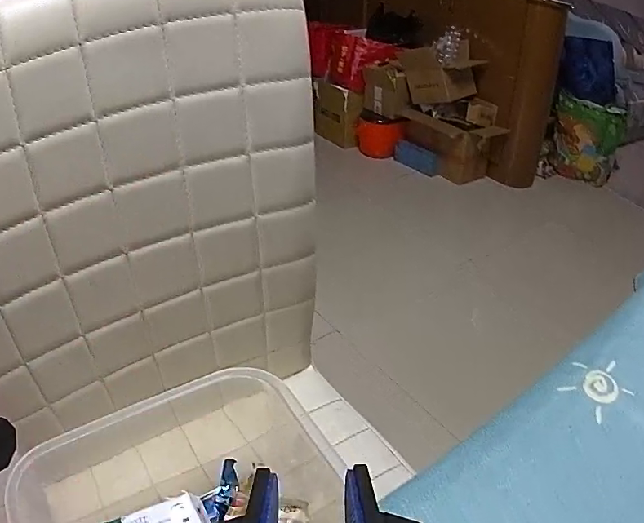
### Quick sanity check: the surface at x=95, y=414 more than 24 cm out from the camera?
Yes.

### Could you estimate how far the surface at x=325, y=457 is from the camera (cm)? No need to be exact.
37

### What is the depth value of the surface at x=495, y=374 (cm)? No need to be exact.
127

